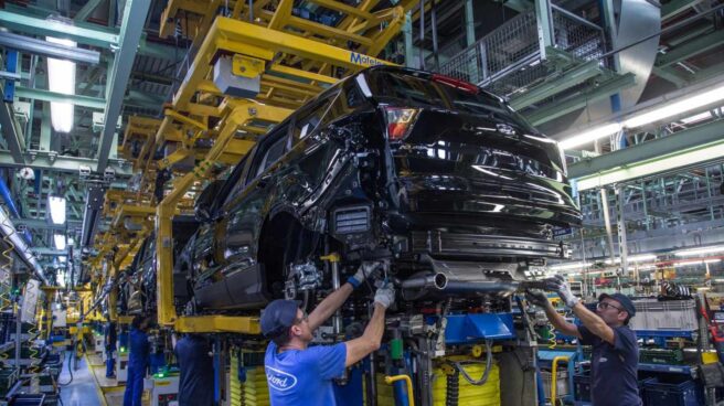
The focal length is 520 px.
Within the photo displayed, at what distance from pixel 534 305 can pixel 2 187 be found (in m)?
7.98

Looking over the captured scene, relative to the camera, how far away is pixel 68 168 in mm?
6797

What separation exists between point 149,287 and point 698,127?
6.88 metres

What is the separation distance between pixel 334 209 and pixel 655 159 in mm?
5245

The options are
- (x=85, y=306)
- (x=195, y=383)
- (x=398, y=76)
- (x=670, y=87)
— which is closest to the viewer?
(x=398, y=76)

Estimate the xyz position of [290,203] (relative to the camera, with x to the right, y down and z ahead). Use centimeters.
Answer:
(-42, 0, 304)

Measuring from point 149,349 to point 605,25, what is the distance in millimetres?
6735

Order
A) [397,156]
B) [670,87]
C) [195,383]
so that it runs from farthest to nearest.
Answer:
1. [670,87]
2. [195,383]
3. [397,156]

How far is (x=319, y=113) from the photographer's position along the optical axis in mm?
3068

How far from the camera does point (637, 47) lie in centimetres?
544

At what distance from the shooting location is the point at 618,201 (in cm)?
833

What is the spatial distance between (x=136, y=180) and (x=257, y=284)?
496cm

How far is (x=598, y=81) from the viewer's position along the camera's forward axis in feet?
17.7

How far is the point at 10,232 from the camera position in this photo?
8688mm

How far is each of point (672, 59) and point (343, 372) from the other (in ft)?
23.8

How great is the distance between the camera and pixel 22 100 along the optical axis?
22.2ft

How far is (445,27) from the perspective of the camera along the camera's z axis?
7871mm

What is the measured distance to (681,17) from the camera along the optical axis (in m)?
7.53

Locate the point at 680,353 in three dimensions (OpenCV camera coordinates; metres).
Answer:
(3.67, 1.74, 6.00)

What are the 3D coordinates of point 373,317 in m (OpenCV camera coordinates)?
(0.06, 0.54, 2.47)

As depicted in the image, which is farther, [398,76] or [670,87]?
[670,87]

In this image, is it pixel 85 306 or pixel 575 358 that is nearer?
pixel 575 358

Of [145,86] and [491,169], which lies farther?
[145,86]
